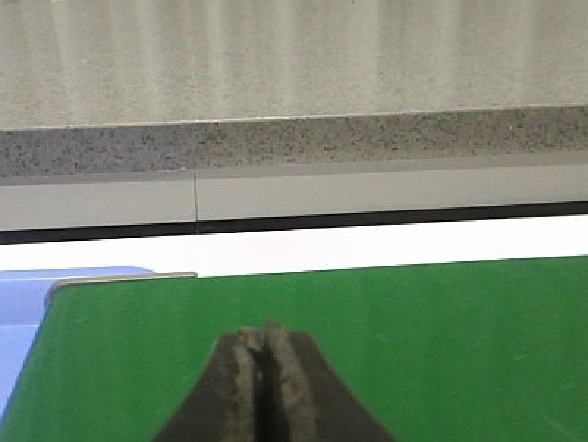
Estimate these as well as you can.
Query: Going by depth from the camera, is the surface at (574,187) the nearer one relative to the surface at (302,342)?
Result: no
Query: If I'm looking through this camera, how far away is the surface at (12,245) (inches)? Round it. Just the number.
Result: 22
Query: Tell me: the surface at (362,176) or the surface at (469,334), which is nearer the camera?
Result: surface at (469,334)
